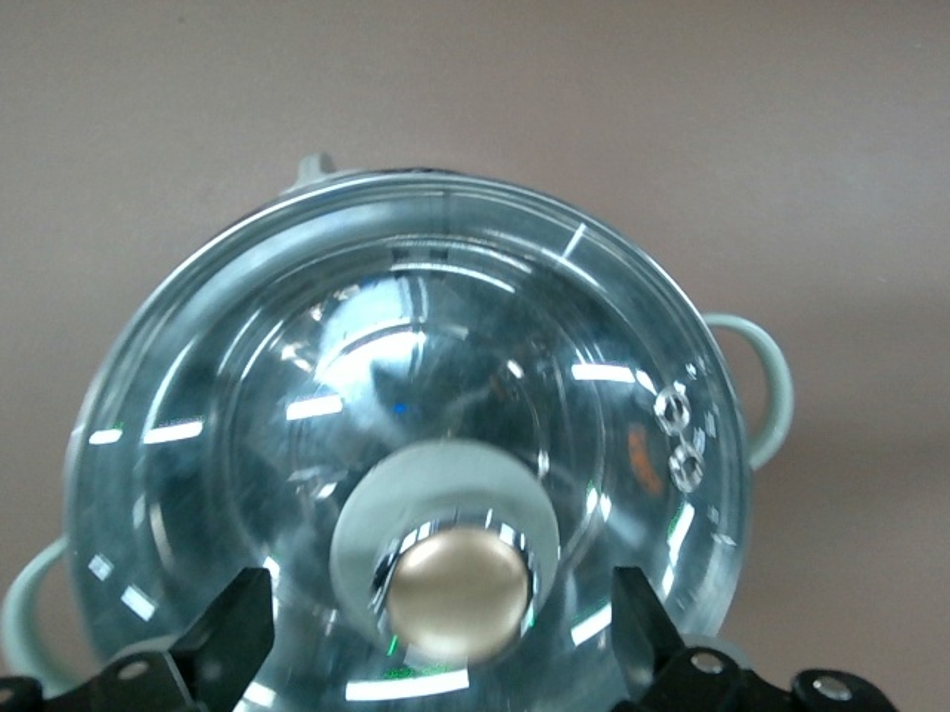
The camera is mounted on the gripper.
From the lens, the round knob near (454, 595) is about 6.1 inches away.
The real-world width of the round knob near (454, 595) is close to 1.6 inches.
